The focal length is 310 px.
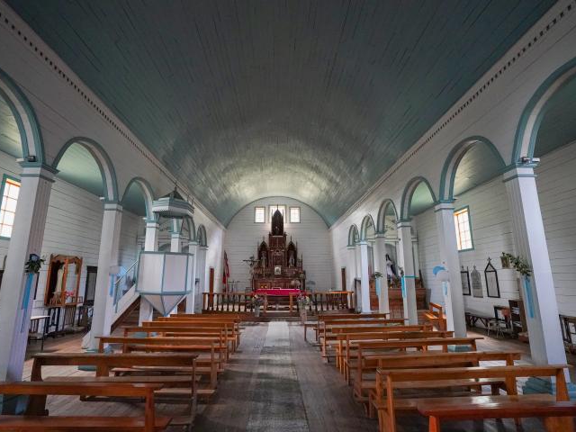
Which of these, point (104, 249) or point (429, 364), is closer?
point (429, 364)

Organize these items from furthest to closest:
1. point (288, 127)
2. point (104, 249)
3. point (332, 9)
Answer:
1. point (288, 127)
2. point (104, 249)
3. point (332, 9)

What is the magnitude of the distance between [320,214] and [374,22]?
42.5 ft

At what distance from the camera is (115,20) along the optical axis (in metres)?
4.24

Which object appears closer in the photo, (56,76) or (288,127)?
(56,76)

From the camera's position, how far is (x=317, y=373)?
475 centimetres

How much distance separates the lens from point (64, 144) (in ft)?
14.6

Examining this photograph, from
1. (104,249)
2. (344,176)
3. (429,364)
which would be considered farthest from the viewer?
(344,176)

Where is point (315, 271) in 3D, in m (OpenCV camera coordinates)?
(1.49, 3.04, 17.07)

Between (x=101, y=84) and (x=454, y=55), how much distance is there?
18.4 ft

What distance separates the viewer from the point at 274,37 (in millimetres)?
5544

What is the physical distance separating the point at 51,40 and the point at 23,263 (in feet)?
9.62

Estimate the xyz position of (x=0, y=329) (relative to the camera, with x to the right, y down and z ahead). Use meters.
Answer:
(-3.33, 1.32, 3.53)

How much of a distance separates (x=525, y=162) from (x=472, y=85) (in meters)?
1.72

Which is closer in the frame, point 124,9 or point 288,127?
point 124,9

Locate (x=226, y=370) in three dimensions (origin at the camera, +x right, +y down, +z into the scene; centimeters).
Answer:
(-98, 245, 492)

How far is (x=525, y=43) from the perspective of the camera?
414 centimetres

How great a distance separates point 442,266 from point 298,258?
11.3 meters

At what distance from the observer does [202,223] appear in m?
12.1

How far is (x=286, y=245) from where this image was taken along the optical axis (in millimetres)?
16954

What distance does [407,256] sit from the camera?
7.65 m

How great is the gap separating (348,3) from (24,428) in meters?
5.80

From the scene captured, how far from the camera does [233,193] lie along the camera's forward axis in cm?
1403
